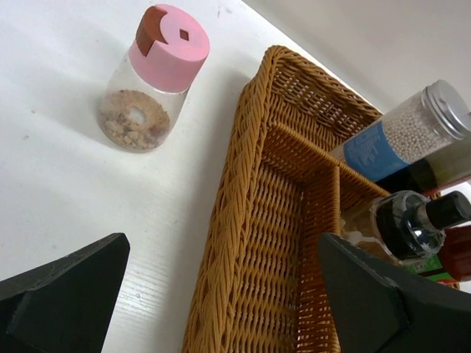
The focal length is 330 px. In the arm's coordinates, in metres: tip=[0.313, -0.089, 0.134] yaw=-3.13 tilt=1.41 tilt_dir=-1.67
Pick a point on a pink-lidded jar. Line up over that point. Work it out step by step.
Pink-lidded jar: at (144, 98)
Going straight down, the gripper lands at: (136, 293)
Gap right in the picture ~ -0.034 m (measured parallel to the ground, though from here the point appears right of the landing spot)
Gap up in the picture ~ 0.123 m
Picture right, in the arm's axes = (cos(yaw), sin(yaw)) = (cos(-3.13), sin(-3.13)) = (-1.000, -0.012)
Picture up, in the arm's axes = (-sin(yaw), cos(yaw)) = (0.012, -1.000)
Move = gap right * picture right + gap up * picture up = -0.034 * (-1.000, -0.012) + 0.123 * (0.012, -1.000) = (0.035, -0.123) m
Goal = tip + move = (0.313, -0.089) + (0.035, -0.123) = (0.348, -0.212) m
Distance to move = sqrt(0.035**2 + (-0.123)**2) = 0.128 m
Lined up before moving (within 0.02 m)? 0.128 >= 0.02, so no
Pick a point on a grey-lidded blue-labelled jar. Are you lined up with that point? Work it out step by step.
Grey-lidded blue-labelled jar: at (433, 118)
Going straight down, the gripper lands at: (136, 293)
Gap right in the picture ~ 0.199 m
Gap up in the picture ~ 0.148 m
Picture right, in the arm's axes = (cos(yaw), sin(yaw)) = (cos(-3.13), sin(-3.13)) = (-1.000, -0.012)
Picture up, in the arm's axes = (-sin(yaw), cos(yaw)) = (0.012, -1.000)
Move = gap right * picture right + gap up * picture up = 0.199 * (-1.000, -0.012) + 0.148 * (0.012, -1.000) = (-0.197, -0.150) m
Goal = tip + move = (0.313, -0.089) + (-0.197, -0.150) = (0.116, -0.239) m
Distance to move = sqrt((-0.197)**2 + (-0.150)**2) = 0.248 m
Lined up (within 0.02 m)? 0.248 >= 0.02, so no
